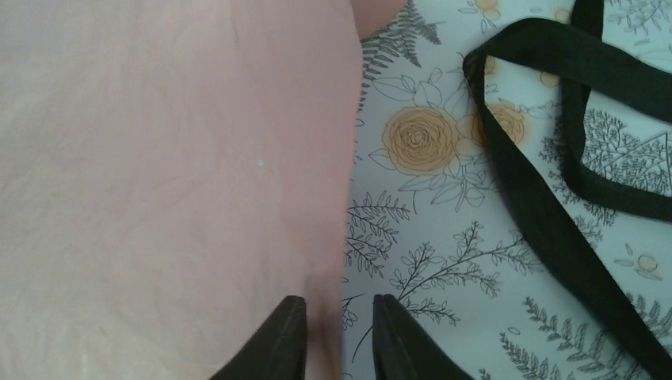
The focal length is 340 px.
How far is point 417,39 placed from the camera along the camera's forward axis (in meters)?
0.200

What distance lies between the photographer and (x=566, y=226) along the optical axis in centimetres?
15.5

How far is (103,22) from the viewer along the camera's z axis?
0.749 ft

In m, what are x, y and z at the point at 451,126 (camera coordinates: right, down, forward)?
(0.061, -0.036, 0.181)

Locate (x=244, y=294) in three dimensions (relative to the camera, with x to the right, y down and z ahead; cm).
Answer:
(-4.6, 5.0, 16.6)

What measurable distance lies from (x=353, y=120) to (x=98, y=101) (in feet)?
0.525

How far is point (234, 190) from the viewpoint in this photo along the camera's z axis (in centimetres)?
18.5

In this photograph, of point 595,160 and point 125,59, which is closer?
point 595,160

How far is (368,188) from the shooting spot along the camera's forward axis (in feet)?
0.579

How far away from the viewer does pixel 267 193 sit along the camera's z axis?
18.3 cm

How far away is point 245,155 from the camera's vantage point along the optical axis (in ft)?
0.622

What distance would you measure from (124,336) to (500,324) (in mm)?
174

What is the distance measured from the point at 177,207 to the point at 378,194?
4.23 inches

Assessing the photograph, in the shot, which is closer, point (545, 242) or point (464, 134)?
point (545, 242)

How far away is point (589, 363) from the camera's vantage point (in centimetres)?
14.2

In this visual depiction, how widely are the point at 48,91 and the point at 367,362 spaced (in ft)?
0.844

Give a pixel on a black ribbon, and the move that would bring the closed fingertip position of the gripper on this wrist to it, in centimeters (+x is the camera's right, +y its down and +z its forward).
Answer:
[540,207], offset (9.4, -2.7, 6.5)
